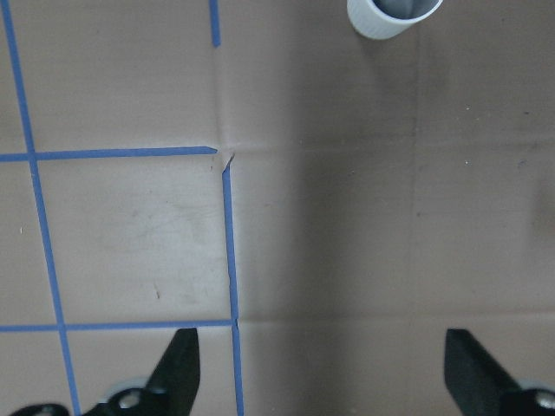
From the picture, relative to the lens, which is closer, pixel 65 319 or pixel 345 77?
pixel 345 77

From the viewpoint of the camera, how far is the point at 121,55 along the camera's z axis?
0.445m

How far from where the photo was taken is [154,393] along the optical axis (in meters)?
0.109

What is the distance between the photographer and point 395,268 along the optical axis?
49.9cm

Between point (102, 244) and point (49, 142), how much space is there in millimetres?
134

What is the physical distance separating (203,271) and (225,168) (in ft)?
0.437

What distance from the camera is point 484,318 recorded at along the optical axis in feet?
1.685

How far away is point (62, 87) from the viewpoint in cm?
45.2

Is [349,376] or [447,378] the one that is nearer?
[447,378]

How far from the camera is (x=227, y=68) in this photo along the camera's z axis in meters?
0.447

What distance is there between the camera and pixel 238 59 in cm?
44.5

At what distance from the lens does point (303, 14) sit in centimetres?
43.4

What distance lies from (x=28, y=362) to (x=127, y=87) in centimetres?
38.1

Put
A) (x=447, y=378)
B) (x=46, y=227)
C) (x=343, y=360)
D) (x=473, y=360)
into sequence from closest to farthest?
(x=473, y=360) → (x=447, y=378) → (x=46, y=227) → (x=343, y=360)

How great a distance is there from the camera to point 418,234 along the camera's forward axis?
0.489 meters

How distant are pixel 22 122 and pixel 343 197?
38.2 centimetres

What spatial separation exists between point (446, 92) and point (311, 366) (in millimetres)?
378

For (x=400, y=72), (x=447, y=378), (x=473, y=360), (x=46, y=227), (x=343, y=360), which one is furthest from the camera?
(x=343, y=360)

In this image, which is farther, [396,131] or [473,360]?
[396,131]

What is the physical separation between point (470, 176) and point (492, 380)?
0.405 m

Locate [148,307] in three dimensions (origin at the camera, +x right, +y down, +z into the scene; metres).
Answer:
(-0.169, 0.127, 0.510)

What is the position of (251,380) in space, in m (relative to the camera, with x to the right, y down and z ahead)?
(-0.040, 0.231, 0.534)

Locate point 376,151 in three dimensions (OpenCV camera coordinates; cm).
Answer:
(11.1, -6.5, 46.6)
